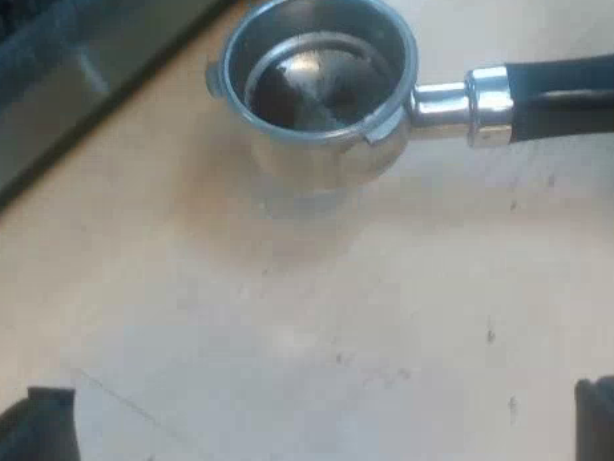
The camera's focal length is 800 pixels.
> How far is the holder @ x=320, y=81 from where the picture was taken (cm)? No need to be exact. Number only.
28
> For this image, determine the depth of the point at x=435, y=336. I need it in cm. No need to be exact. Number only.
29
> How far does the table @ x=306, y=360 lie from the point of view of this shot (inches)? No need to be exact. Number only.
11
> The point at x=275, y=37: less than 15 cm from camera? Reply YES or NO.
NO
